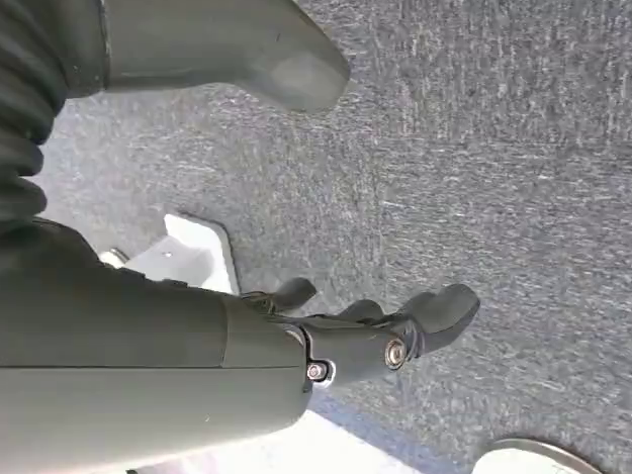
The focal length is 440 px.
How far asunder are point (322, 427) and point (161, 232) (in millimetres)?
659

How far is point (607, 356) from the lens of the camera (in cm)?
53.7

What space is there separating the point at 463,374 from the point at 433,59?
496 mm

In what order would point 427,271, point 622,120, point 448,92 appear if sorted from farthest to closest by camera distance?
point 427,271 → point 448,92 → point 622,120

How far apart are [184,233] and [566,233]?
0.866 meters

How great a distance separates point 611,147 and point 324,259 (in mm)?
510

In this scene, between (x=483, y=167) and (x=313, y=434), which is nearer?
(x=483, y=167)

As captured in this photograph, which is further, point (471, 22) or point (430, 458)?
point (430, 458)

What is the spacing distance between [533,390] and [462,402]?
139 mm

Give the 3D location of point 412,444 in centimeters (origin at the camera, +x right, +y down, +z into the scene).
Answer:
(19.6, 42.3, 87.2)

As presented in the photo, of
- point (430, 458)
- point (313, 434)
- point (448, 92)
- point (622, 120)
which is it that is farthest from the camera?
point (313, 434)

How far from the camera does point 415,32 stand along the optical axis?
54.8 cm

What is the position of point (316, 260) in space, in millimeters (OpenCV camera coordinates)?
(2, 45, 846)

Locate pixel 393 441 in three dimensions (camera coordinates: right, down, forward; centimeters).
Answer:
(16.4, 43.0, 90.4)

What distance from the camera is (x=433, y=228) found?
64.2 cm

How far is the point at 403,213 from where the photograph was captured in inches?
26.28

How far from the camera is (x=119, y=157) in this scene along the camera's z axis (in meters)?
1.208

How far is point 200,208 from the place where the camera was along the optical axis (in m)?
1.044

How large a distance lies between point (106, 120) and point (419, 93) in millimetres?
915

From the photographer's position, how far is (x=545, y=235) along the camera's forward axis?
0.534m

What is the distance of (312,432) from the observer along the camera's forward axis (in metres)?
1.073

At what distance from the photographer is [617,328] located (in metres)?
0.517
